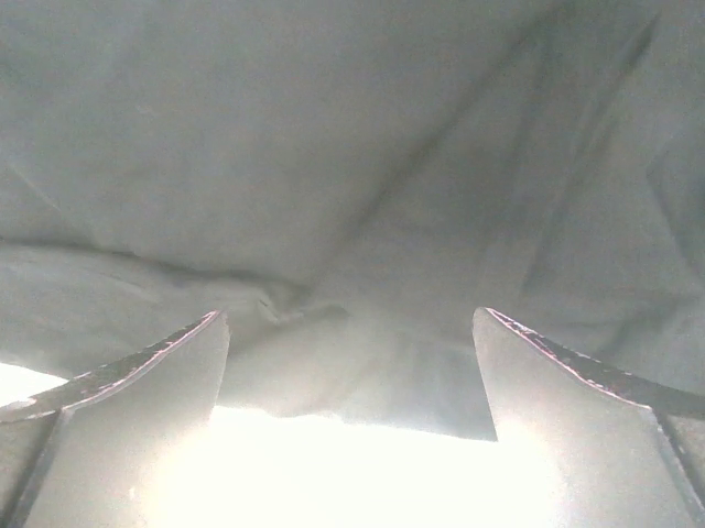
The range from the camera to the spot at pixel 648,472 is 0.062 meters.
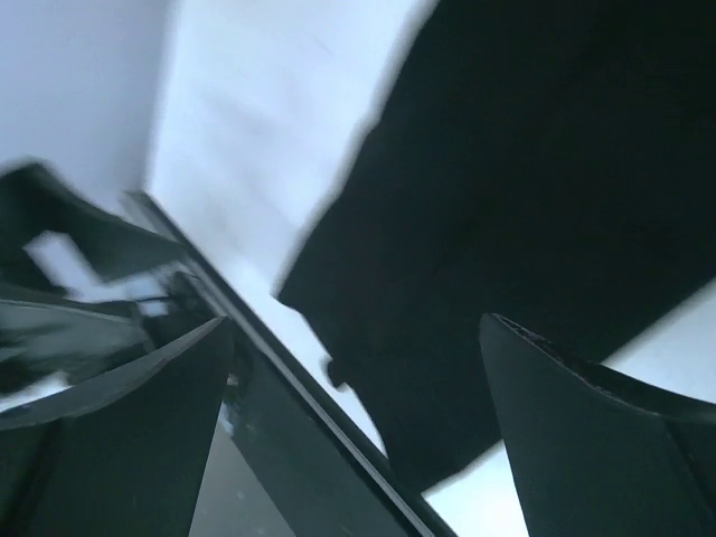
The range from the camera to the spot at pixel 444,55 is 0.292 meters.
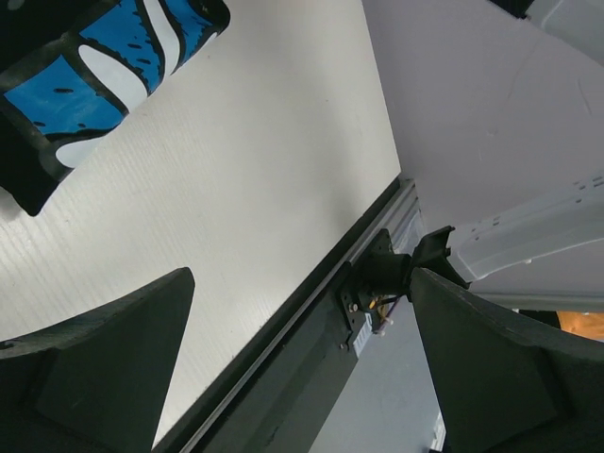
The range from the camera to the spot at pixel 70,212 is 0.236 meters.
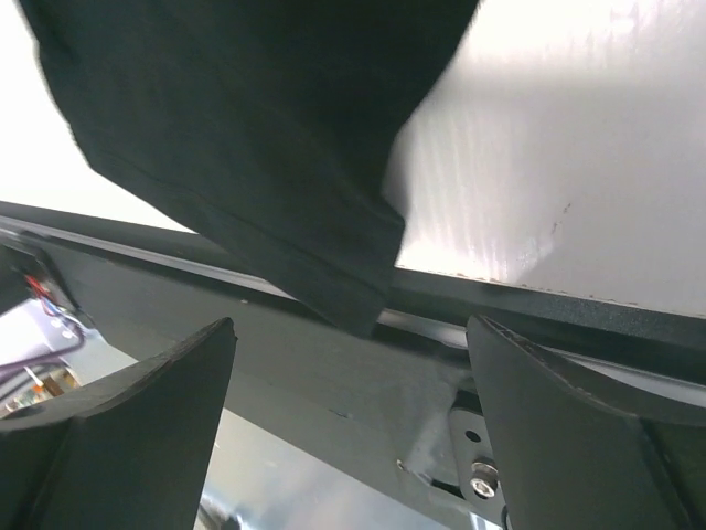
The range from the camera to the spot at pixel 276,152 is 0.145 meters.
